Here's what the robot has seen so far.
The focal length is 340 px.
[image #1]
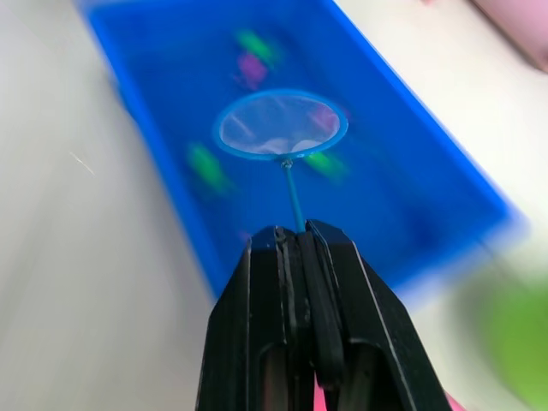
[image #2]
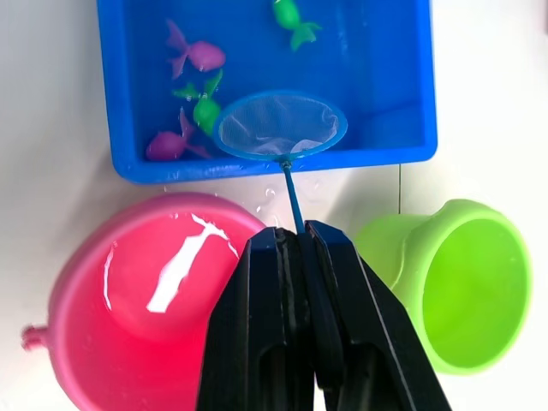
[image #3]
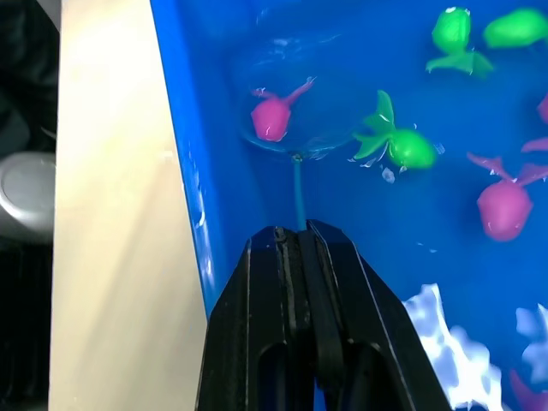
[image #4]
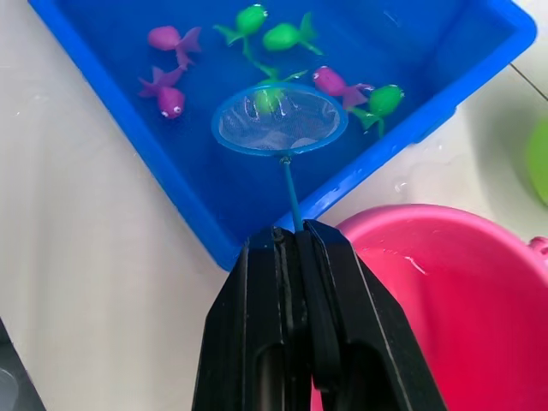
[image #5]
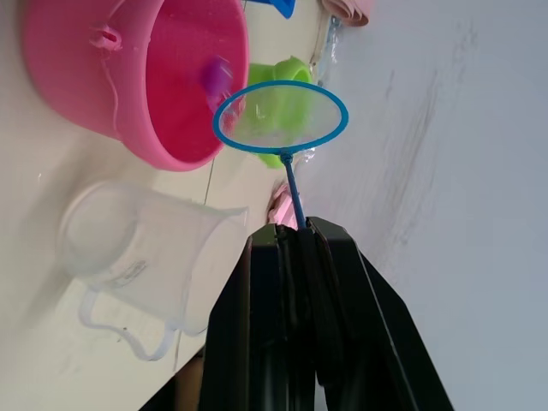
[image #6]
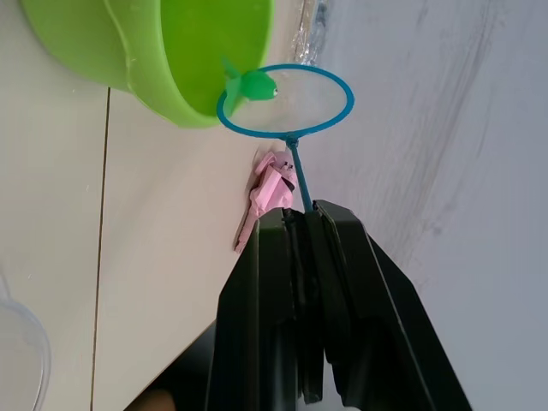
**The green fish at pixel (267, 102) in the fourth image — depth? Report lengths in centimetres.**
20.2

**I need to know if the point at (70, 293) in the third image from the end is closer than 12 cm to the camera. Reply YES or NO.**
NO.

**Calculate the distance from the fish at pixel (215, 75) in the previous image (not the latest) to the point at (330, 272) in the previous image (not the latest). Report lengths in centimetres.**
19.9

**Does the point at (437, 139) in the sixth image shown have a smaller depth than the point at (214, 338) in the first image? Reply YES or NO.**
NO.

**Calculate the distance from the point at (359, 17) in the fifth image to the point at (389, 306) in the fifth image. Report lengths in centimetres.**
72.9

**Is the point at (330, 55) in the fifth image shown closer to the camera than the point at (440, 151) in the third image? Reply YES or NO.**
NO.

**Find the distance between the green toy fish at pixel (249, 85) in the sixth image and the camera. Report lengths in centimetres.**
19.5

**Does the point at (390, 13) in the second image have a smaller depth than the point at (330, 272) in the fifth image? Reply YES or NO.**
NO.

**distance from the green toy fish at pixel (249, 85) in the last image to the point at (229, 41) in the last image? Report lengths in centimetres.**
3.7

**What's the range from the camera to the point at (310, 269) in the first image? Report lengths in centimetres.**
6.7

